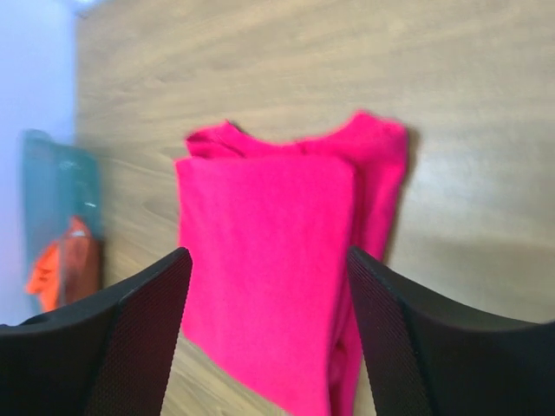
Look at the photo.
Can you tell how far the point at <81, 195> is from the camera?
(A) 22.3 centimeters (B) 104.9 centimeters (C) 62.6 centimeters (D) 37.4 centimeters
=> C
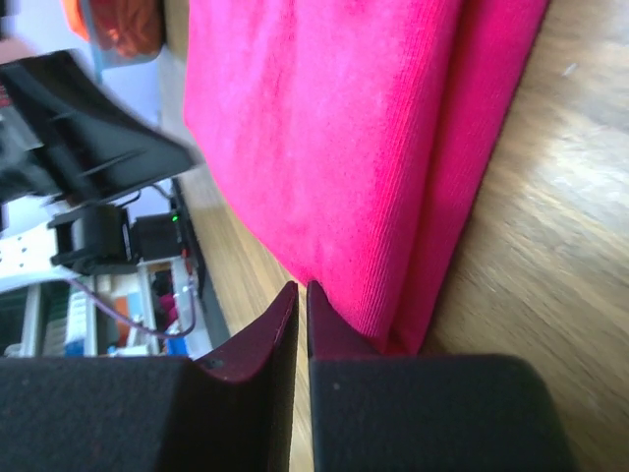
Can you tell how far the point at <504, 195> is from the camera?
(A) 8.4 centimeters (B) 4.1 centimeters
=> A
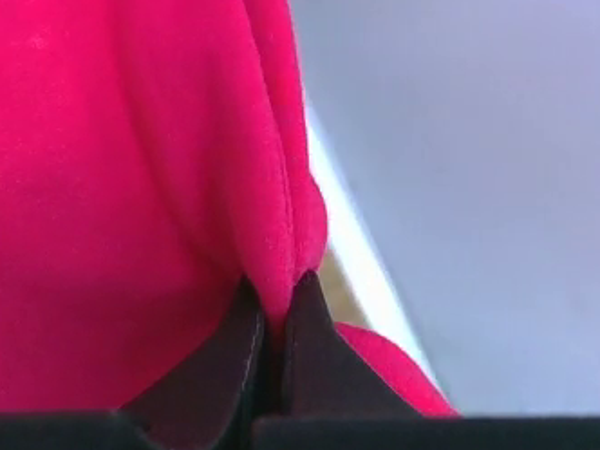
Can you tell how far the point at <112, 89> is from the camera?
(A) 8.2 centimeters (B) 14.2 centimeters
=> B
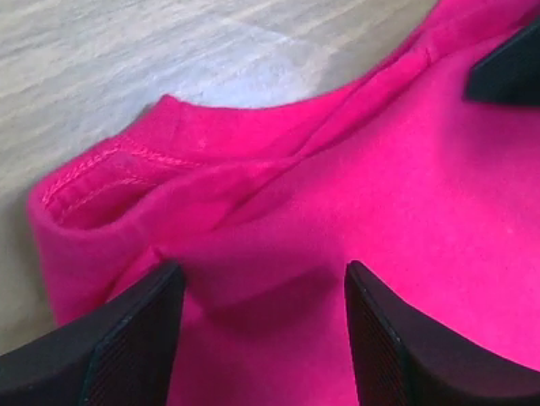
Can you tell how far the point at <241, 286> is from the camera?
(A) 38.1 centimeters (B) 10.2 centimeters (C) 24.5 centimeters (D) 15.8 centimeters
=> D
